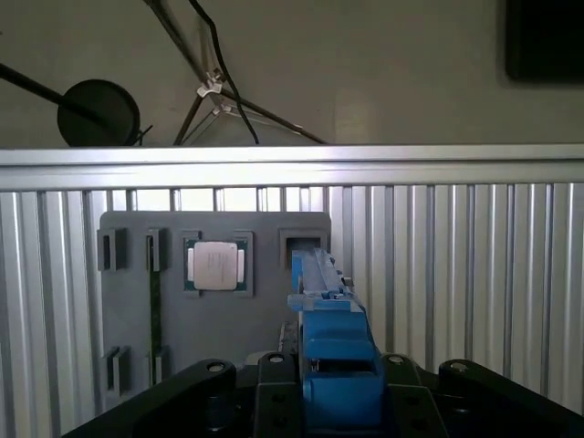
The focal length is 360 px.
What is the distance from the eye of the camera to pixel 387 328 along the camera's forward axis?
0.345 meters

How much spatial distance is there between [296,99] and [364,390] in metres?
1.128

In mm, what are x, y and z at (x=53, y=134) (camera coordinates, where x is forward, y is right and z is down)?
(1084, -722, -272)

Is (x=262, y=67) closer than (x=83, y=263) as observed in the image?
No

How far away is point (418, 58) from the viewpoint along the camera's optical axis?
1170 mm

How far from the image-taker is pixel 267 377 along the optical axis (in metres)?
0.102

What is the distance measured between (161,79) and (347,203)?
97.8cm

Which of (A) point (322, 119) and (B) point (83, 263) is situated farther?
(A) point (322, 119)

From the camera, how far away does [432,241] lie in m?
0.349

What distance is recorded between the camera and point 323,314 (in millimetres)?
121

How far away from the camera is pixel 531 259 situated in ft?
1.164

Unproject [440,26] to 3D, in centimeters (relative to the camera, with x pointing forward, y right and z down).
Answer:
(117.4, 48.8, -65.1)

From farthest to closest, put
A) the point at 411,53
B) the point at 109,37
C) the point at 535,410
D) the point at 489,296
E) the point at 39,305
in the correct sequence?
the point at 411,53 → the point at 109,37 → the point at 489,296 → the point at 39,305 → the point at 535,410

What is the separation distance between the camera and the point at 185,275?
0.315 meters

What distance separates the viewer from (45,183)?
31.8 cm

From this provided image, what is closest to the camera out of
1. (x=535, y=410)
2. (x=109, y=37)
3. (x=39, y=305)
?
(x=535, y=410)

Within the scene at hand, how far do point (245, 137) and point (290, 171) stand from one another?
31.34 inches

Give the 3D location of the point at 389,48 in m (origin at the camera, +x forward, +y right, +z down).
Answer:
(1.162, 0.316, -0.568)

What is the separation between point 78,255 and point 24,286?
0.055 meters

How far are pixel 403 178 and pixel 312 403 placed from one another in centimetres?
28.3

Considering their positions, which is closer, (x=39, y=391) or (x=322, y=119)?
(x=39, y=391)

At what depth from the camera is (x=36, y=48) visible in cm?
107.6

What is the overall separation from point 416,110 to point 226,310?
3.485 feet
